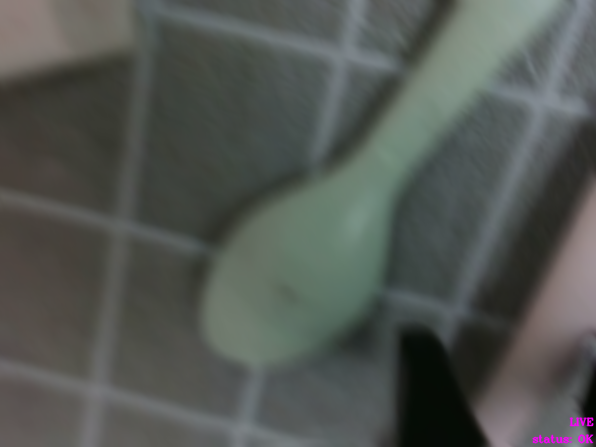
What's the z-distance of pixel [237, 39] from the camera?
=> Roughly 0.114 m
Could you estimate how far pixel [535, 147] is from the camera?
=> Roughly 0.112 m
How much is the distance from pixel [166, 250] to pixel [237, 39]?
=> Roughly 0.051 m
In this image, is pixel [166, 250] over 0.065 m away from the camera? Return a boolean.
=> True
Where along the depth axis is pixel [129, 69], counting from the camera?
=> Roughly 0.119 m
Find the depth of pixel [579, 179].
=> Roughly 0.114 m
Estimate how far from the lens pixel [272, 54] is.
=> Roughly 0.113 m
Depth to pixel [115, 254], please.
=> Roughly 0.137 m
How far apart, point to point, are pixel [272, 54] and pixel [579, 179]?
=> Roughly 0.067 m
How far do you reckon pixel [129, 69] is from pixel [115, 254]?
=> Roughly 0.044 m
